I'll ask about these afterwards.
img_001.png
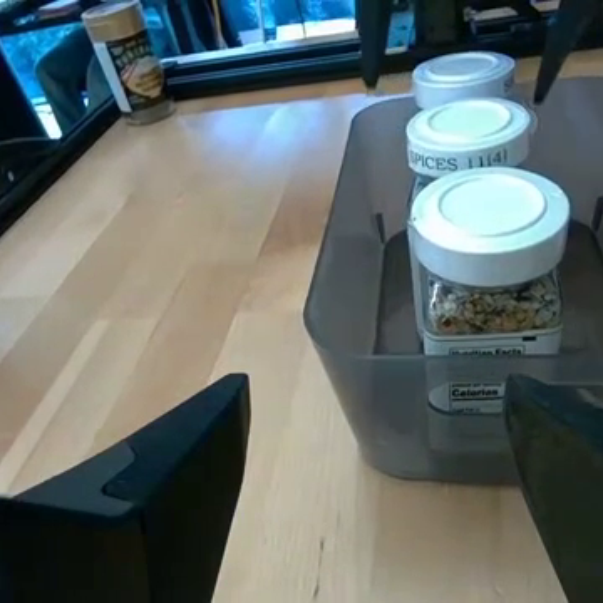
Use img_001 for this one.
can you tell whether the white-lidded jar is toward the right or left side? right
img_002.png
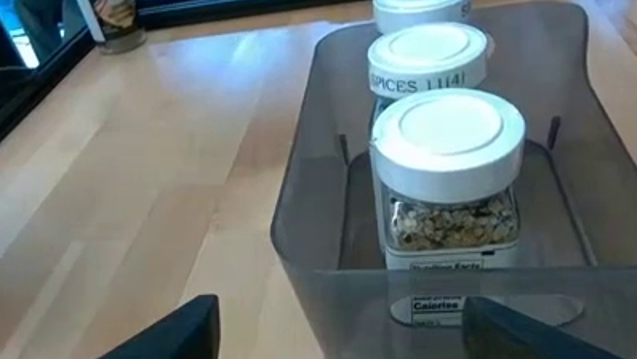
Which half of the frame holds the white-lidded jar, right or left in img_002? right
